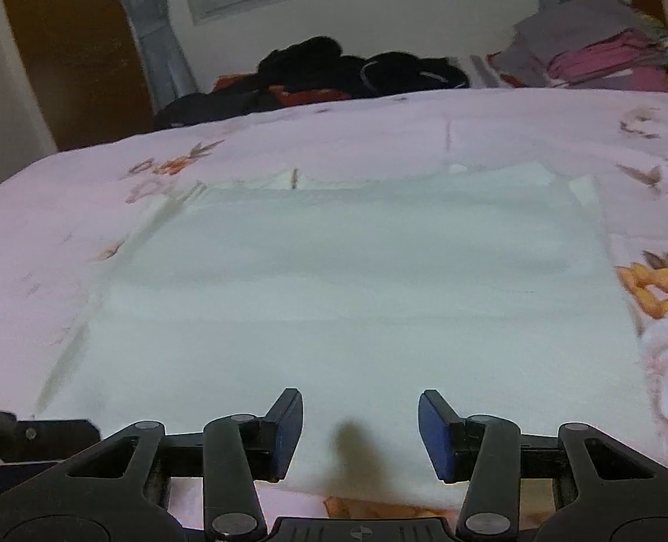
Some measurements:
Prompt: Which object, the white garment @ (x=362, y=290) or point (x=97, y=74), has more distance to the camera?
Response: point (x=97, y=74)

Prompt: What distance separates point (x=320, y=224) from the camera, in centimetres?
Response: 34.2 cm

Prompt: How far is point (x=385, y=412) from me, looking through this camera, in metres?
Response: 0.205 m

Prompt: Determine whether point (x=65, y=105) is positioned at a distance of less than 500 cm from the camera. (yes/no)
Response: yes

